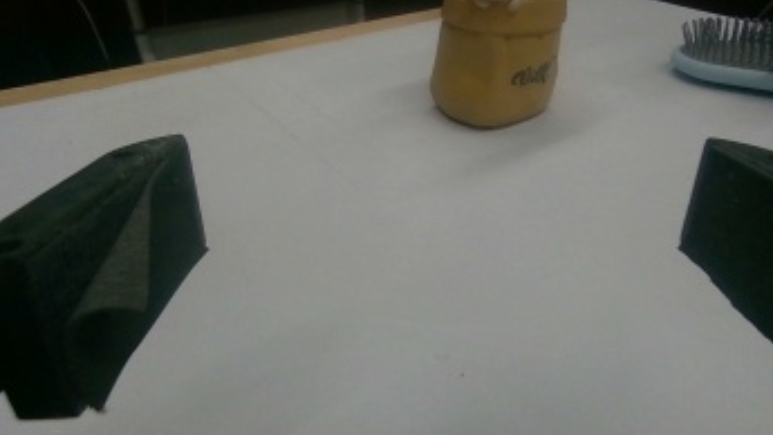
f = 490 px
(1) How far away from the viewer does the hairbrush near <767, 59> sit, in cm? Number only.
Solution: 36.4
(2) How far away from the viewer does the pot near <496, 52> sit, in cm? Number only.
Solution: 28.4
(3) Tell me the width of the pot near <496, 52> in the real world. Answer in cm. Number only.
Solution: 7.5
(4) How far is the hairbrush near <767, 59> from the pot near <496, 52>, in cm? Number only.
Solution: 23.2
